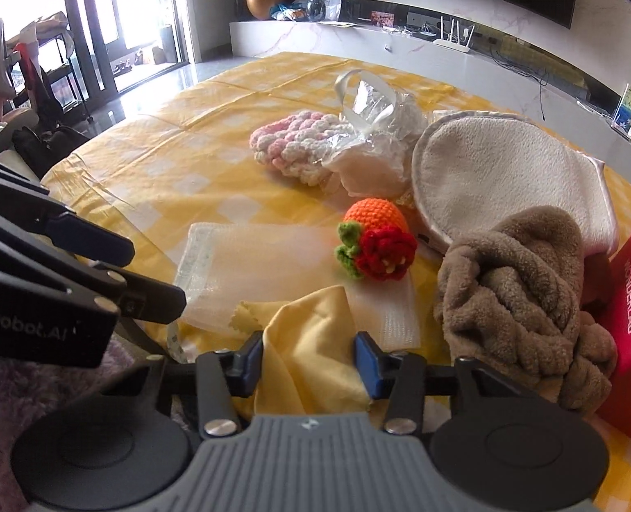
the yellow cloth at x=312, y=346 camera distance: 0.15 metres
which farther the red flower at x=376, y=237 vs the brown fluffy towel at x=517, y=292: the red flower
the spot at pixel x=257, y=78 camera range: 0.45 metres
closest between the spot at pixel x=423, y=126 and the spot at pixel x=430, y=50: the spot at pixel x=423, y=126
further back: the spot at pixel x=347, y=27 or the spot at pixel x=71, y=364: the spot at pixel x=347, y=27
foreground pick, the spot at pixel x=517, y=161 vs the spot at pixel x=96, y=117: the spot at pixel x=517, y=161
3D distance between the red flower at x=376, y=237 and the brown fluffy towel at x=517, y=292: 0.08 metres
